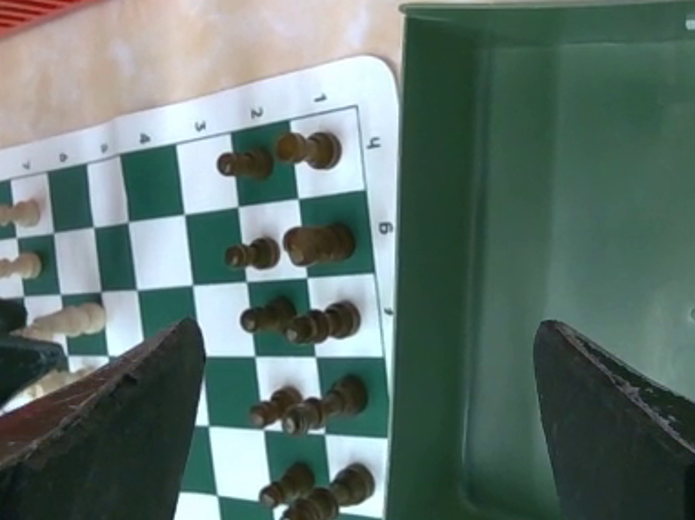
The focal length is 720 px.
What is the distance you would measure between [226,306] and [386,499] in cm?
14.7

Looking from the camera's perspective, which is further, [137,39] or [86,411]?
[137,39]

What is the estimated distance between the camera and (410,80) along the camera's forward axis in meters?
0.235

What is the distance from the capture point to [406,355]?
0.253 meters

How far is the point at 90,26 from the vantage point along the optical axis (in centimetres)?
40.4

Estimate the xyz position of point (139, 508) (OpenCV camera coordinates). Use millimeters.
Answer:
(-31, 37, 110)

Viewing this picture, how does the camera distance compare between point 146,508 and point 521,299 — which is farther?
point 521,299

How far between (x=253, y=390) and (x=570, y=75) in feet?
0.690

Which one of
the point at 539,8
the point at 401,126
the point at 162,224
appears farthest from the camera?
the point at 162,224

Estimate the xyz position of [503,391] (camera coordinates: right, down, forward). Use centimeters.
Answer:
(6.3, 5.3, 28.6)

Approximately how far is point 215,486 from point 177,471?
26.3 centimetres

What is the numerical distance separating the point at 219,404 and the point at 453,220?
170 millimetres

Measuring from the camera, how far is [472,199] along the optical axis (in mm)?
284

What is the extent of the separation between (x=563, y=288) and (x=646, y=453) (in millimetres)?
189

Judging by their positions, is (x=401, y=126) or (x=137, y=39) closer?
(x=401, y=126)

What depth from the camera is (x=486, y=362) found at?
0.289m

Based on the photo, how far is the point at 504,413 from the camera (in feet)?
0.941

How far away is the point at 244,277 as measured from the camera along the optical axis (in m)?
0.356

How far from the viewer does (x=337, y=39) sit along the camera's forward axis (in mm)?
315

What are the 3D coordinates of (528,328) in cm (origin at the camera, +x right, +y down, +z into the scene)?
(7.1, 2.7, 27.8)

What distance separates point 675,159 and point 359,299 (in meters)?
0.144

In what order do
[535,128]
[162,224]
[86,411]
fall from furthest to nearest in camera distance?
[162,224] > [535,128] > [86,411]

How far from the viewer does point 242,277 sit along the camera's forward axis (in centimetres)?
35.6
